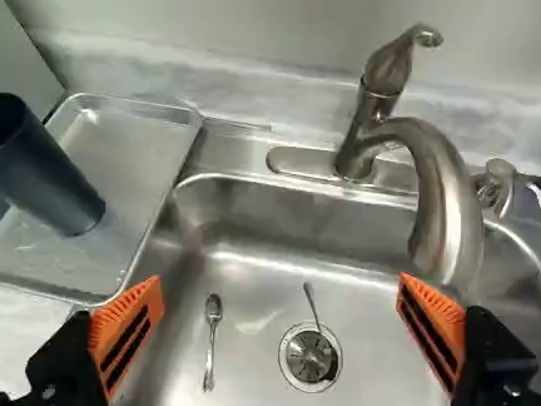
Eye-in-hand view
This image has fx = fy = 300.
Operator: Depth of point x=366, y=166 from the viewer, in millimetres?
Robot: Around 412 mm.
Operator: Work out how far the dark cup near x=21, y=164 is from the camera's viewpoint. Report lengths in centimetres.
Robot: I'd estimate 29.1 cm.
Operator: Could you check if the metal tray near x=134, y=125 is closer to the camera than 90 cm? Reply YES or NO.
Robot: YES.
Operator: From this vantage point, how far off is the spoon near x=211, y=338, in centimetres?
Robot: It's 52.9 cm away.
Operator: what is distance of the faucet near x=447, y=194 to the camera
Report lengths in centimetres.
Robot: I'd say 20.5 cm.
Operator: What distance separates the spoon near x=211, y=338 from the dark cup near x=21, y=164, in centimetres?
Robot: ~39.0 cm
